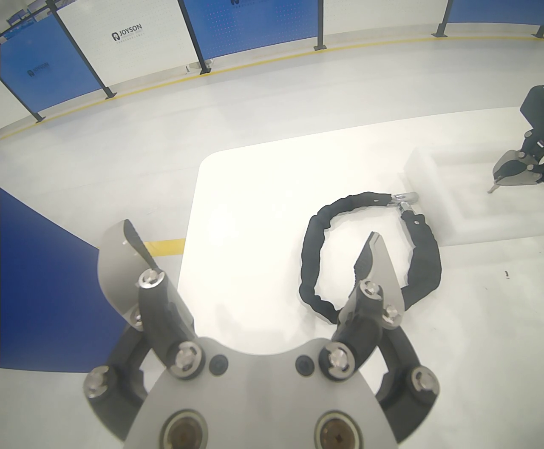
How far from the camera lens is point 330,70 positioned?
199.0 centimetres

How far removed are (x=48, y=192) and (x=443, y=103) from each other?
3.43 meters

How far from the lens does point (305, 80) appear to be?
195.7 centimetres

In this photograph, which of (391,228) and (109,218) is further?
(109,218)

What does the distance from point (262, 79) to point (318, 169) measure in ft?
7.26

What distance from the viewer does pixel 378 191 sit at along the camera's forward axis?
36.6 centimetres

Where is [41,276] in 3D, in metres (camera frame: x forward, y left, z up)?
(0.540, 0.643, -0.149)

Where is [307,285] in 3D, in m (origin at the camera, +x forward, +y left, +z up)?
(0.275, -0.059, -0.082)

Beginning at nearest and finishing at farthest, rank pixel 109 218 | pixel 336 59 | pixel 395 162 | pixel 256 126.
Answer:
pixel 395 162, pixel 109 218, pixel 256 126, pixel 336 59

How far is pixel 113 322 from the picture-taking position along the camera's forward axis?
2.549 ft

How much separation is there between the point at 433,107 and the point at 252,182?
1879 mm

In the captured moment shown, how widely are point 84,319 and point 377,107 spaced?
2159mm

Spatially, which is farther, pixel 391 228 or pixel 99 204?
pixel 99 204

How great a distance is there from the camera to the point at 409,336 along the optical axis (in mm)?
236

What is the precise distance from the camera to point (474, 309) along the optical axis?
0.24m

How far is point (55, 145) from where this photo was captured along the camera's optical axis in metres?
2.18

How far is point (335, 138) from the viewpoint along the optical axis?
0.46 metres
